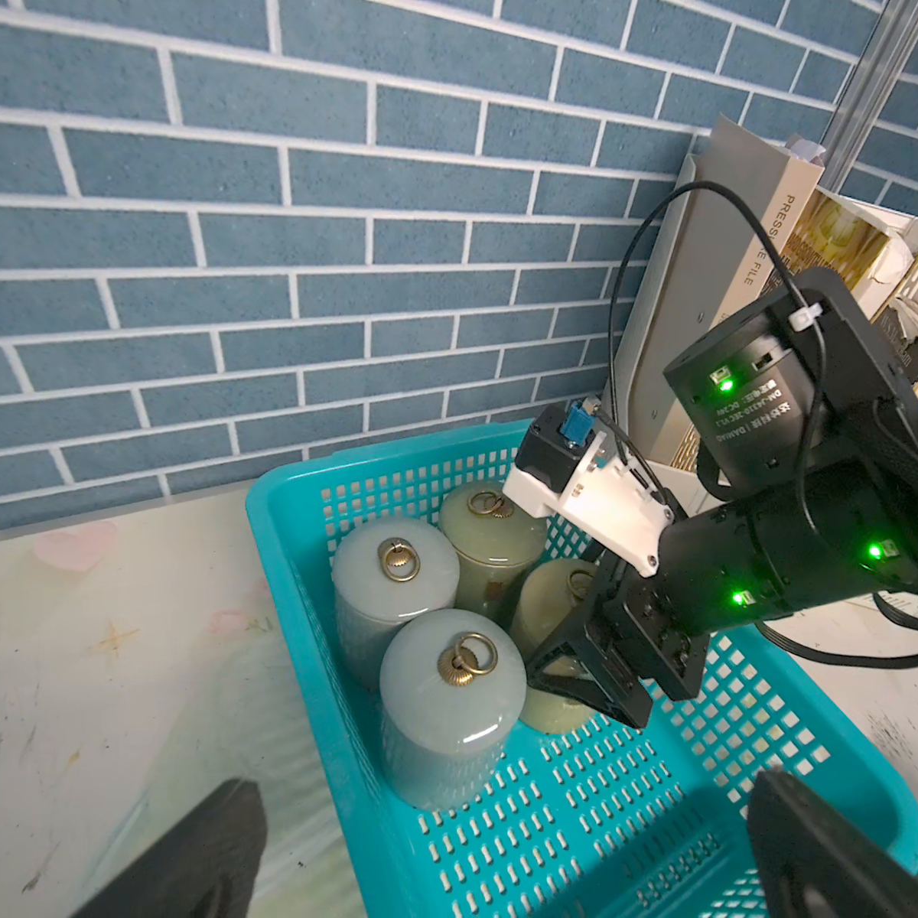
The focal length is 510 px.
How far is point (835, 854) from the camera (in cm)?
7.0
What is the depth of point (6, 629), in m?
0.346
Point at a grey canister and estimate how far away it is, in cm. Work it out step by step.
Location: (453, 680)
Endpoints: (383, 711), (521, 707)
Size in the image = sqrt((521 - 383)^2 + (711 - 707)^2) = 138 px
Physical size ≈ 7.2 cm
Distance = focal length * physical size / size in the image = 510 * 7.2 / 138 = 26.6 cm
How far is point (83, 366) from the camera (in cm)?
37.7
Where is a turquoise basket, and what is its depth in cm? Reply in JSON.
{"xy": [606, 827], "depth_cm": 32.5}
